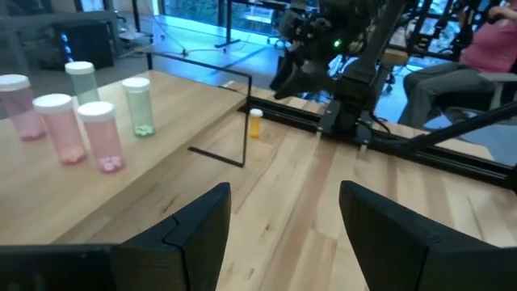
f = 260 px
Seen from the wrist camera, the pale green medicine bottle seen at x=137, y=85 is offset from the fingertips by 138 mm left.
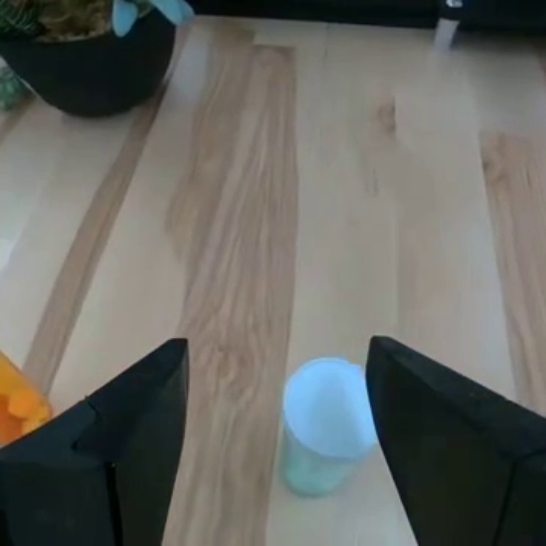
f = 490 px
Seen from the wrist camera, the green potted plant is offset from the fingertips by 80 mm left.
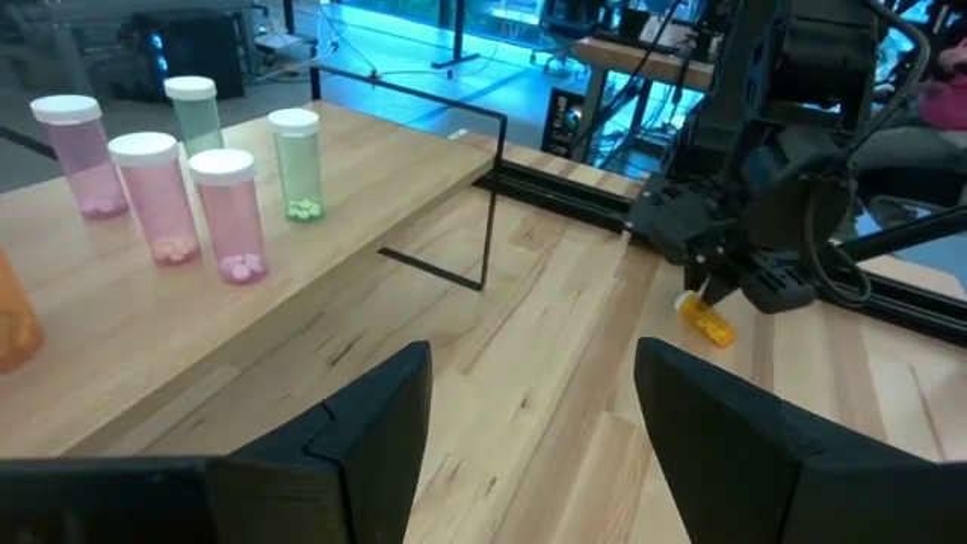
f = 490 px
Seen from the wrist camera, the pink medicine bottle seen at x=222, y=166 is offset from the fingertips by 127 mm left.
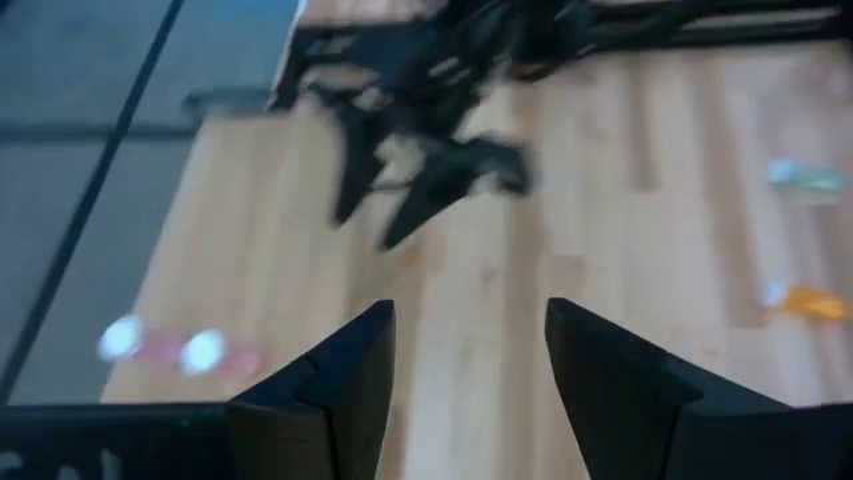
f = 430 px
Seen from the wrist camera, the white cap seen at x=203, y=352 is offset from the fingertips by 161 mm left.
